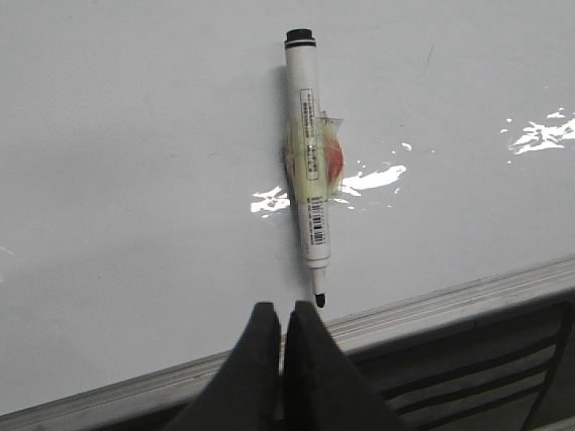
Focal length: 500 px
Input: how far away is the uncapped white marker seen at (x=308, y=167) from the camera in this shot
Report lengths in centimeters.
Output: 24.2 cm
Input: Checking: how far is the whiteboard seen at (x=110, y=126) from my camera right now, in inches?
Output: 10.0 in
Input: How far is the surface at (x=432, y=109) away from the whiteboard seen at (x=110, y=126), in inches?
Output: 6.8 in
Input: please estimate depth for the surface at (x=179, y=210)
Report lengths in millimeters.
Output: 261 mm
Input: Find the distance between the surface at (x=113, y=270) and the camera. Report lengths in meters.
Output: 0.259 m
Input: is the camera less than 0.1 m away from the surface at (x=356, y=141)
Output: no
